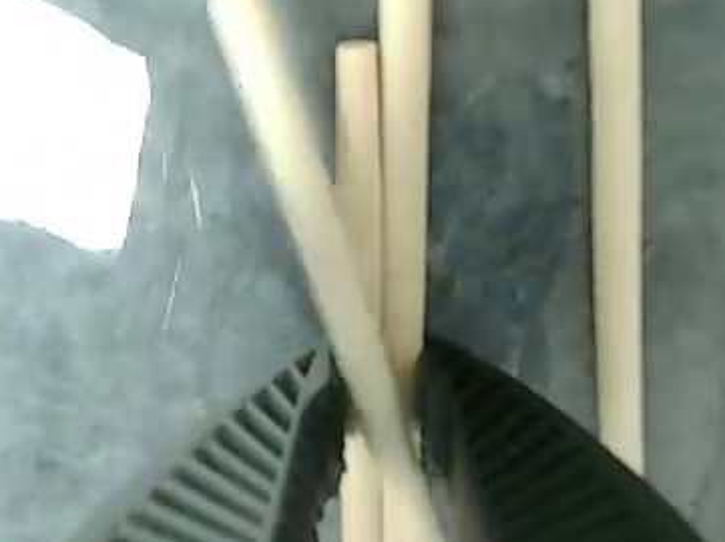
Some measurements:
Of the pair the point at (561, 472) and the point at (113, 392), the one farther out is the point at (113, 392).
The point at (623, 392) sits 115mm from the camera.
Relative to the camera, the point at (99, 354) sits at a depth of 119mm.
